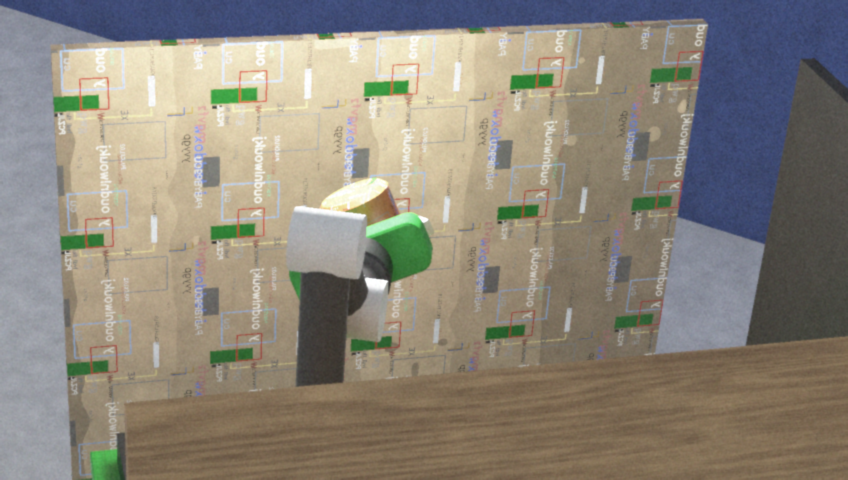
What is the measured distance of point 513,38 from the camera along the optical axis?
7.793 ft

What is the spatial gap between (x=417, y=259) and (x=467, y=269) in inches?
29.75

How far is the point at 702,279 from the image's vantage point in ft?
13.58

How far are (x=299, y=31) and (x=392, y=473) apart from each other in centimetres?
352.4

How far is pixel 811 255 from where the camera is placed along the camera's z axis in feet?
7.02

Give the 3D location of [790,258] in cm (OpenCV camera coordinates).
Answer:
(47.9, 2.4, 219.6)

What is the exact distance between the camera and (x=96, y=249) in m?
2.38

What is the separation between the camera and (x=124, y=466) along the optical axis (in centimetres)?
205.1

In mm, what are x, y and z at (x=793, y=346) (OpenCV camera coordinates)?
(313, 90, 1420)

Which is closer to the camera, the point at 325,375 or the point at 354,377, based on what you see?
the point at 325,375

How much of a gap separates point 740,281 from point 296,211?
8.889 ft

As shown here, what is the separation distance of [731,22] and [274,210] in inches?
78.99

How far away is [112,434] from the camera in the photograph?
2.54 m

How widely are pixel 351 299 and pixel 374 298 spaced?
2.9cm

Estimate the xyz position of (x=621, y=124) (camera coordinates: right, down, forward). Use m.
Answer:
(0.293, -0.172, 2.493)

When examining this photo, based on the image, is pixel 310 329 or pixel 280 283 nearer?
pixel 310 329

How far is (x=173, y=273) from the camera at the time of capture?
2.43 m

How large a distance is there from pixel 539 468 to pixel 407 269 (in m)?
0.45

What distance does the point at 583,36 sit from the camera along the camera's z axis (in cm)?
240.2

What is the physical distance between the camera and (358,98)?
92.99 inches

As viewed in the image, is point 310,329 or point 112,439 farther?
point 112,439
